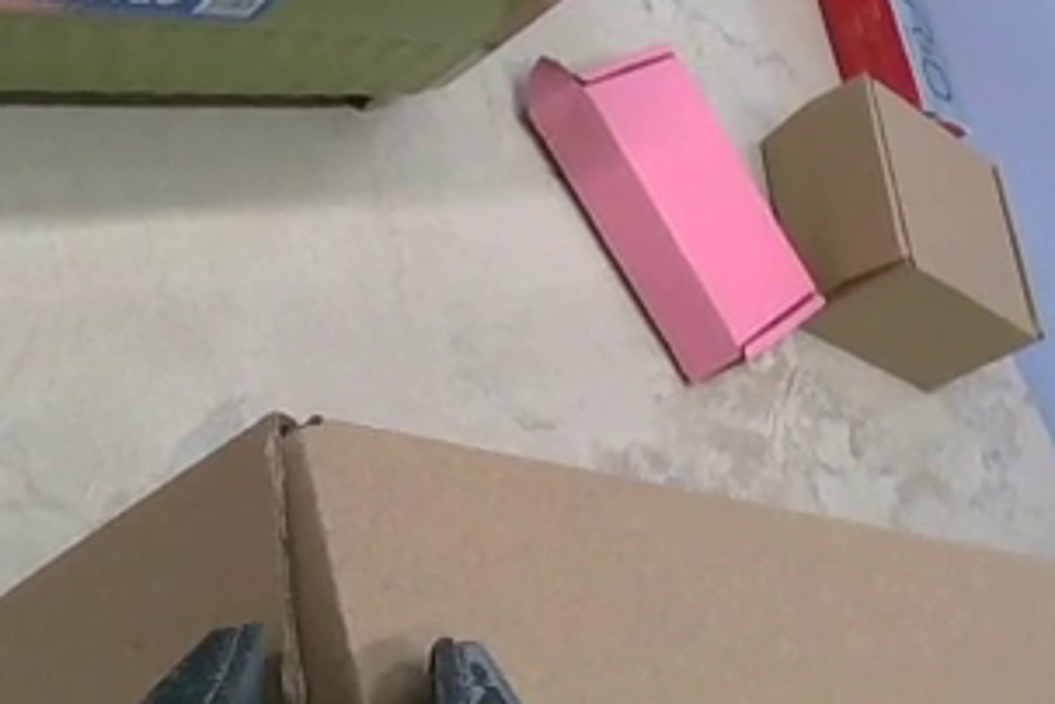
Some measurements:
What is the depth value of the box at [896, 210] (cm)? 57.8 cm
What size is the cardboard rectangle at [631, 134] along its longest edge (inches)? 5.1 in
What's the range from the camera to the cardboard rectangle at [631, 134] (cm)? 52.9 cm
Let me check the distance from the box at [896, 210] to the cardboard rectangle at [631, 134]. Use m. 0.132 m
